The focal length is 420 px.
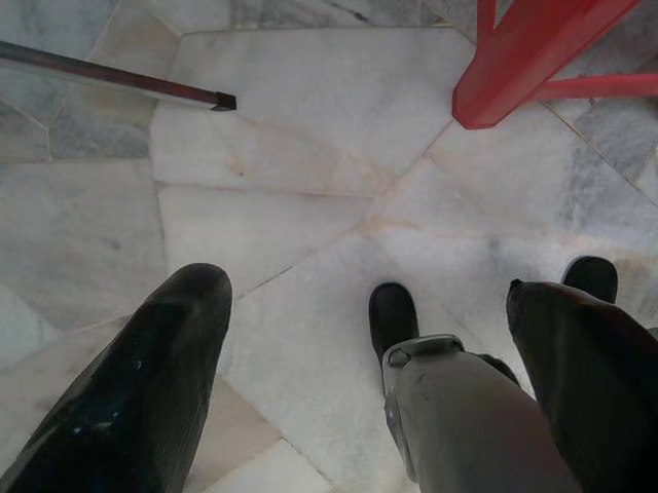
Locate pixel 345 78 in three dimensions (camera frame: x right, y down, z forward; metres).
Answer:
(0.022, -0.249, 0.626)

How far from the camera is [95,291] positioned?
2.185ft

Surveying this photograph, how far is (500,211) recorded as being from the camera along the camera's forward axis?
0.62m

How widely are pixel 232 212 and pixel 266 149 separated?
0.11 m

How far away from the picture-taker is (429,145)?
0.62 metres

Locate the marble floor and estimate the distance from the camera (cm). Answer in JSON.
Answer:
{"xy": [307, 133], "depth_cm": 63.3}

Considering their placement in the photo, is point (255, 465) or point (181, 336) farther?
point (255, 465)

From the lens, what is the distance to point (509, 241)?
0.62 meters

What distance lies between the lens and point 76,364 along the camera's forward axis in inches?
26.42

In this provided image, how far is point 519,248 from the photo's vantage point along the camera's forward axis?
0.61 meters

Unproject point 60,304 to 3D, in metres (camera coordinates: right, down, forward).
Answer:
(-0.441, 0.099, 0.672)

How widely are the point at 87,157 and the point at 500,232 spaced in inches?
25.66

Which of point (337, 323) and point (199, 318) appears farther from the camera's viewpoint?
point (337, 323)

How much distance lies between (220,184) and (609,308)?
0.62 metres

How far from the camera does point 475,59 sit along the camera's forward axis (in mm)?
517

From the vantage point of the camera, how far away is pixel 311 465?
2.103 ft

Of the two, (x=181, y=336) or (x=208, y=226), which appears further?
(x=208, y=226)

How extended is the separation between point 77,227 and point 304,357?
42.0cm
